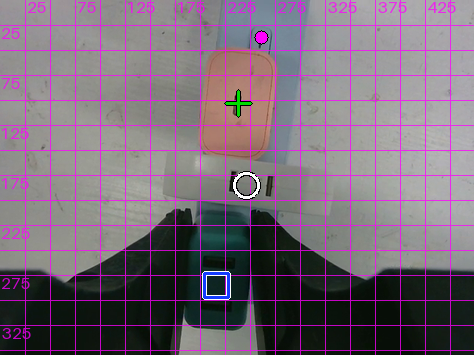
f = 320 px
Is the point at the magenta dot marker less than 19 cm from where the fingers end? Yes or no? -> Yes
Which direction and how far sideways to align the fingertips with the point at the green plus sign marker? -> 0.8 cm to the right
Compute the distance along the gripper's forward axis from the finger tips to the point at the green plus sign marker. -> Approx. 1.9 cm
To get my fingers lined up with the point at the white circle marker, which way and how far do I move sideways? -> 1.0 cm to the right
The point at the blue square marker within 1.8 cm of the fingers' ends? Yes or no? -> No
